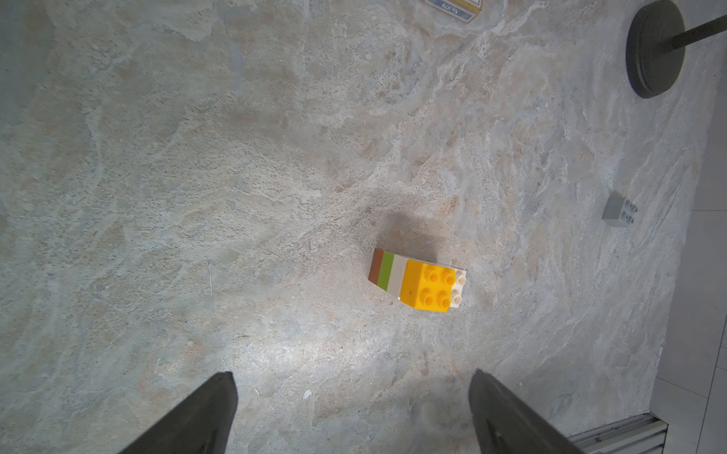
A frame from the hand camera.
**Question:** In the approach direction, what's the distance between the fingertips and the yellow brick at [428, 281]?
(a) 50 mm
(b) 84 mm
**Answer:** b

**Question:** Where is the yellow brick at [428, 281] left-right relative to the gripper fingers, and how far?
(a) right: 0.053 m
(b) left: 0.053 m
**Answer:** a

